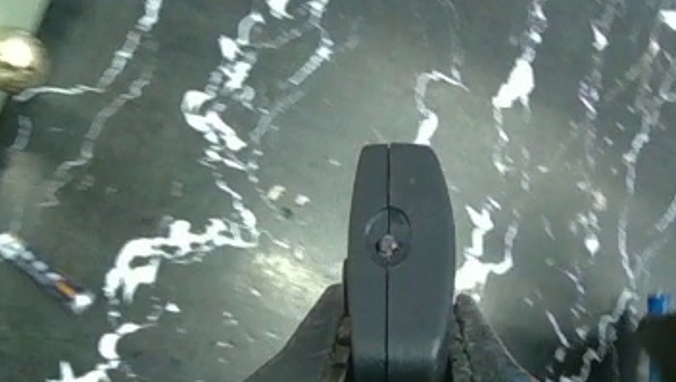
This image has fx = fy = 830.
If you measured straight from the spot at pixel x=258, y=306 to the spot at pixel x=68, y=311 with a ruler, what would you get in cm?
The segment joining the spot at pixel x=258, y=306 and the spot at pixel x=68, y=311 has a length of 7.5 centimetres.

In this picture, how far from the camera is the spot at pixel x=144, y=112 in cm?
The camera sees the spot at pixel x=144, y=112 at a depth of 36.2 centimetres.

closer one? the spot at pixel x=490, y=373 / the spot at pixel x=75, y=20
Between the spot at pixel x=490, y=373 and the spot at pixel x=75, y=20, the lens is nearest to the spot at pixel x=490, y=373.

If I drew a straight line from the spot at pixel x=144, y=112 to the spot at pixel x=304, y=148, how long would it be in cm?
The 3D distance between the spot at pixel x=144, y=112 and the spot at pixel x=304, y=148 comes to 6.9 centimetres.

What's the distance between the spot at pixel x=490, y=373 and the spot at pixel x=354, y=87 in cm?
The Euclidean distance from the spot at pixel x=490, y=373 to the spot at pixel x=354, y=87 measures 28.8 centimetres.

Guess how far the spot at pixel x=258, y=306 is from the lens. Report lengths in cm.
By my estimate, the spot at pixel x=258, y=306 is 35.4 centimetres from the camera.

